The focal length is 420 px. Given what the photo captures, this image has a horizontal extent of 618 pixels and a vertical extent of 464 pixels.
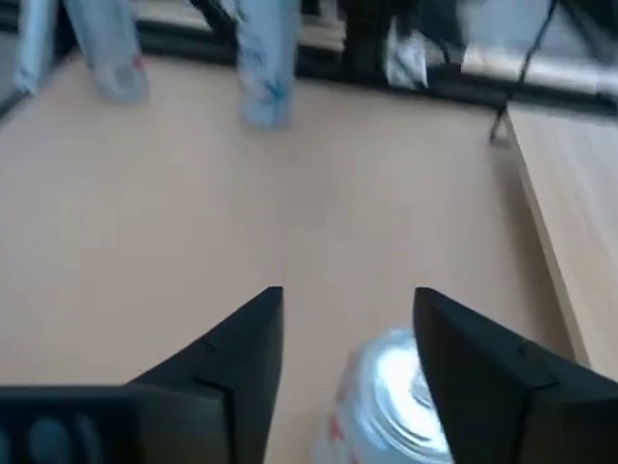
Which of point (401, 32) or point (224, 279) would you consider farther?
point (401, 32)

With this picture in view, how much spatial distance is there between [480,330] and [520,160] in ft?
1.221

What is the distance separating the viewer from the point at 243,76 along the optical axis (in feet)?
1.379

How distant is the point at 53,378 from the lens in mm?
260

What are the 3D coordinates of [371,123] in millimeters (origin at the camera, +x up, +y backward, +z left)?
(128, -488, -73)

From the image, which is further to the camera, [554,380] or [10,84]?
[10,84]

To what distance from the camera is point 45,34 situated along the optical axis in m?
0.468

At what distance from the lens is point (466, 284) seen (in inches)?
13.56

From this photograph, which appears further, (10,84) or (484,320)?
(10,84)

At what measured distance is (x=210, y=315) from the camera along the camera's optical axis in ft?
0.988

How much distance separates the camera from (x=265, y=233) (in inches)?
14.09

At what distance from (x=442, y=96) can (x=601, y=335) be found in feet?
1.151

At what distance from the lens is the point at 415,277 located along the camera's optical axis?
0.343m

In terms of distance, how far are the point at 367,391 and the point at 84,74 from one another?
511mm

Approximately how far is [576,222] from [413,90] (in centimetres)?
26.6

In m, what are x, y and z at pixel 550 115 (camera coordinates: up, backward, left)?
(0.126, -0.446, -0.262)

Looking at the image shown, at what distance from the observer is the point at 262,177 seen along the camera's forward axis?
1.335 feet
